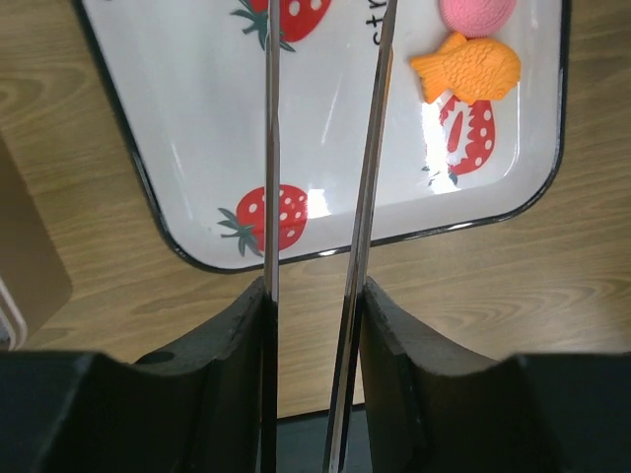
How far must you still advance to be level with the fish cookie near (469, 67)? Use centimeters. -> 13.3
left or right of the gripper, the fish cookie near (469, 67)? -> right
